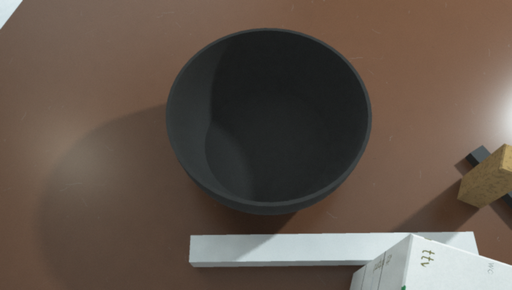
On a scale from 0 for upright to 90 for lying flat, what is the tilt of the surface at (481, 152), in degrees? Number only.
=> 90
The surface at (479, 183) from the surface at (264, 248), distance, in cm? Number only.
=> 12.9
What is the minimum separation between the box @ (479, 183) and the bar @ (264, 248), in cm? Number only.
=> 2.4
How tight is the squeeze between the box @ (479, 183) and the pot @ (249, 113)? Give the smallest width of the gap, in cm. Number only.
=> 6.9
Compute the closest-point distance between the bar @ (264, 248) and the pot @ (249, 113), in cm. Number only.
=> 1.1
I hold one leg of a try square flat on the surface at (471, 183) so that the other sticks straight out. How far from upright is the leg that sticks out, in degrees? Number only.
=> 90
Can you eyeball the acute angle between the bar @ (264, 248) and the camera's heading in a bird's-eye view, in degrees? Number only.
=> 89
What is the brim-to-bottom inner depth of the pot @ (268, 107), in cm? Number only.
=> 4.7
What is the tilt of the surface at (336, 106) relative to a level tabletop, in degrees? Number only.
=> 65
